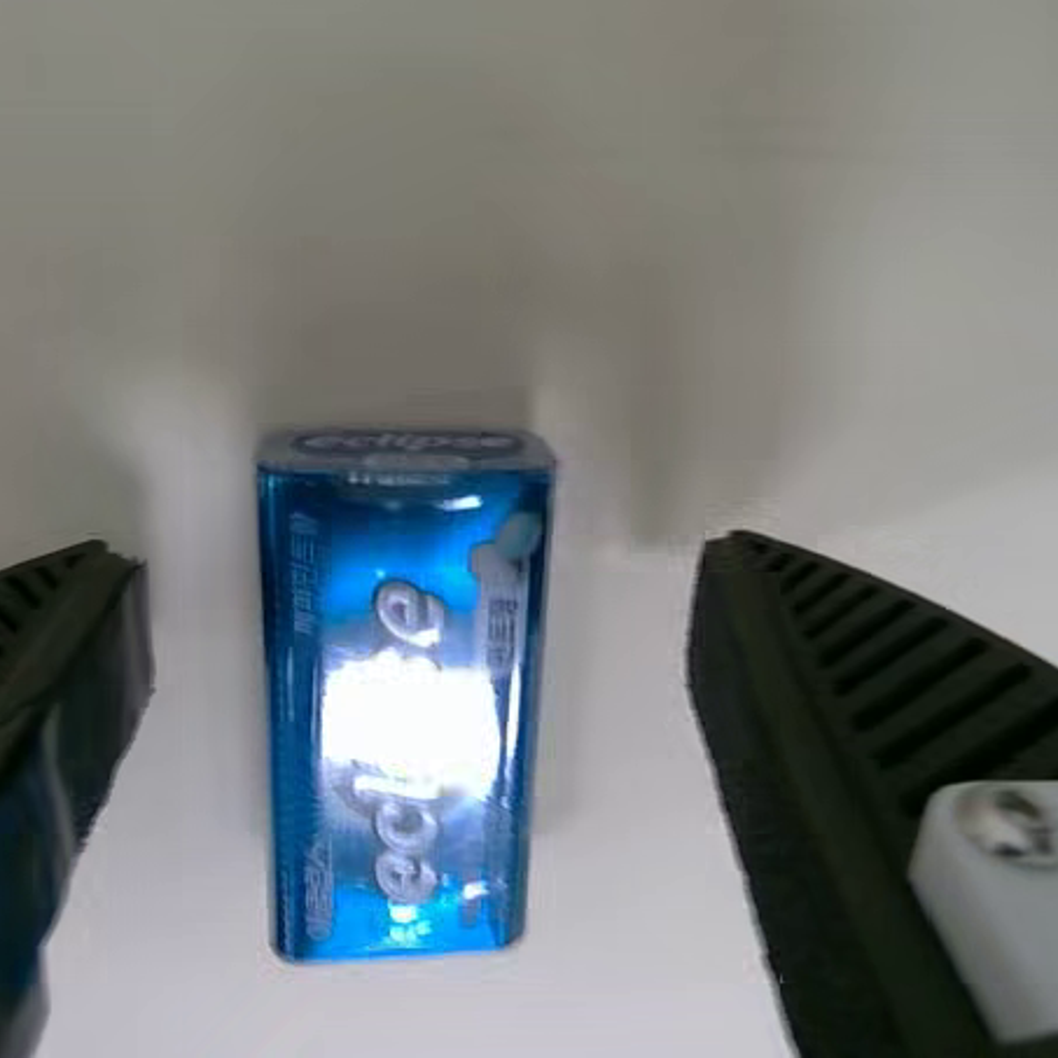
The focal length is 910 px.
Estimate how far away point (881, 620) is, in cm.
9.7
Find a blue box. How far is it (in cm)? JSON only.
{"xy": [307, 638], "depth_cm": 11.5}
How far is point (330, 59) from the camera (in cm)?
11.6
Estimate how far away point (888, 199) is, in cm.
13.2
